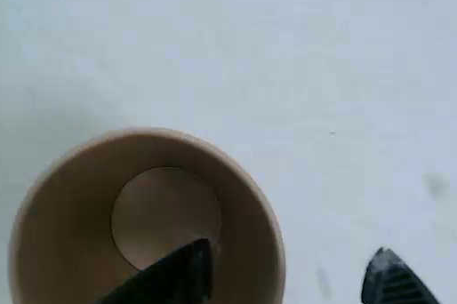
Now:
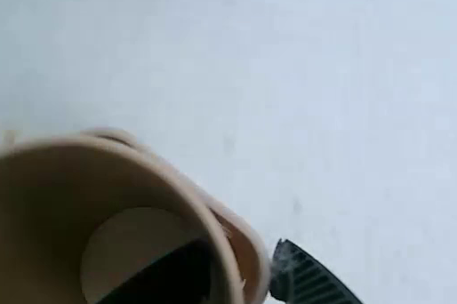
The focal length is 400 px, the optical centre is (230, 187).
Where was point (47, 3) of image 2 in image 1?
out of view
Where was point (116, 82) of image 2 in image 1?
out of view
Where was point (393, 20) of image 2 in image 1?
out of view
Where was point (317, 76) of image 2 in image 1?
out of view
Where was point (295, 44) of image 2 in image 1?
out of view
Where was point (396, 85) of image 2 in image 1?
out of view
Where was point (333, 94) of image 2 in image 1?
out of view
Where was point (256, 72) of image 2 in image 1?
out of view
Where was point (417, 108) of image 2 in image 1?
out of view
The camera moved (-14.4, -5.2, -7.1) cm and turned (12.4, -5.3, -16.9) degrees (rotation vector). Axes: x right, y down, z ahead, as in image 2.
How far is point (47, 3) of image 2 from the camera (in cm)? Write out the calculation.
Match in image 1: out of view, so can't triangulate
Estimated depth ≈ 29.6 cm
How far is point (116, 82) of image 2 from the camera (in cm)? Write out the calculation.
Match in image 1: out of view, so can't triangulate
Estimated depth ≈ 28.7 cm
